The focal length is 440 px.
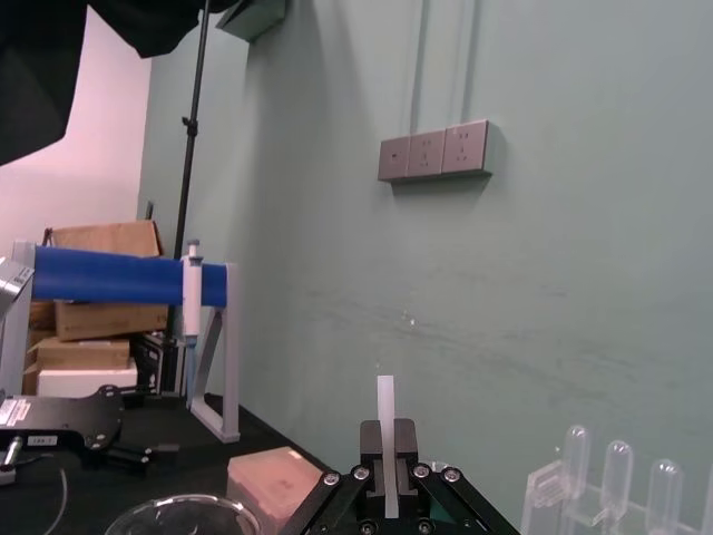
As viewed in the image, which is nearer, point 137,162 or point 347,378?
point 347,378

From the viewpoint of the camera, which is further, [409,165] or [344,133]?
[344,133]

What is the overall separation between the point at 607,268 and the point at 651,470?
0.904 ft

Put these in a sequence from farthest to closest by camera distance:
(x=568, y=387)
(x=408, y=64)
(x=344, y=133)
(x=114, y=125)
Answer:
(x=114, y=125)
(x=344, y=133)
(x=408, y=64)
(x=568, y=387)

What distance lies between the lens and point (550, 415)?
0.67 metres

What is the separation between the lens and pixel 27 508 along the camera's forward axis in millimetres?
461

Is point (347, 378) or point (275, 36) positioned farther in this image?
point (275, 36)

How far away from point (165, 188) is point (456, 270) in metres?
1.87

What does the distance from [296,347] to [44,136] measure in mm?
853

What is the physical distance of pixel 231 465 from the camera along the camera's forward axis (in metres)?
0.51

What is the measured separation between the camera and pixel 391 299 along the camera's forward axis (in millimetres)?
946

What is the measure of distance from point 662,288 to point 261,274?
106.5 centimetres

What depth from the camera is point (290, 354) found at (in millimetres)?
1218

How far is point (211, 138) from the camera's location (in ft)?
5.76

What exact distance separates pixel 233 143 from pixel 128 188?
1282 millimetres

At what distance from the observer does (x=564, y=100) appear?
698 mm

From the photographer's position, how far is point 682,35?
0.58 m

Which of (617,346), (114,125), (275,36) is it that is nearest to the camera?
(617,346)

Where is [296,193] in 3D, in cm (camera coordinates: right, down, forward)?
(-18.4, -23.3, 125.8)

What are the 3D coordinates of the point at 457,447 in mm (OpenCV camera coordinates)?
(174, 313, 792)

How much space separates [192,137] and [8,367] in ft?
2.62

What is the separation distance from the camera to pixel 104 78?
2391mm

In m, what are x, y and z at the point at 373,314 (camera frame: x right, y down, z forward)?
(0.028, 0.090, 0.984)
